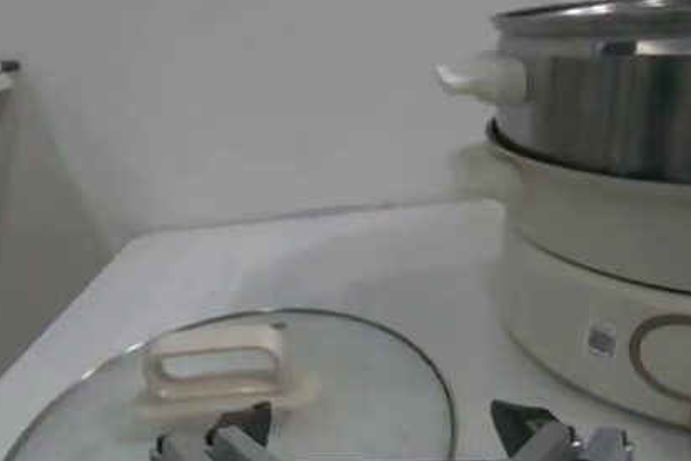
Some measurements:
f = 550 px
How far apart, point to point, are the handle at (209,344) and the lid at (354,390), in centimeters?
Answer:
roughly 10.4 centimetres
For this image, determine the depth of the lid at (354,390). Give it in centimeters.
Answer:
roughly 37.5 centimetres
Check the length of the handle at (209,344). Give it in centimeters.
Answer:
roughly 8.8 centimetres
